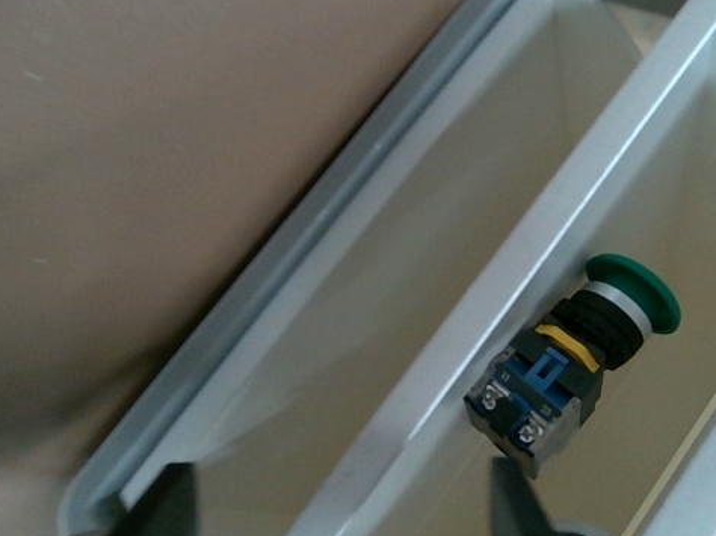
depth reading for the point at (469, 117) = 214mm.
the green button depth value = 179mm.
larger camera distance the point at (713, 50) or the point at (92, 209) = The point at (713, 50).
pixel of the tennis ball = No tennis ball in view.
